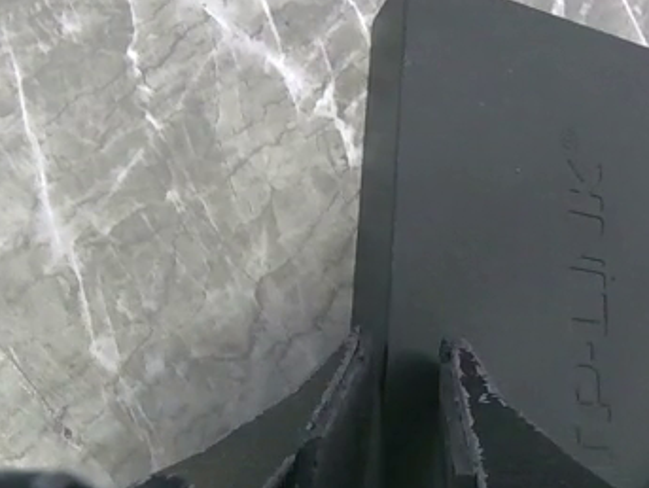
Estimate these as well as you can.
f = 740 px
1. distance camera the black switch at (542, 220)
16.6 cm
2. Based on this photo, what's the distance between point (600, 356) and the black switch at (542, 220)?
3.4 cm
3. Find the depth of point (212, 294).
16.7 cm
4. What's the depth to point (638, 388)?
16.1 cm
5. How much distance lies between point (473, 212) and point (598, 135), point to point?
4.4 cm
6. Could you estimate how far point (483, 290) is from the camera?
15.7 cm
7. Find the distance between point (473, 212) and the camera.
16.2 cm
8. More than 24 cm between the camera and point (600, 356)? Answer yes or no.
no
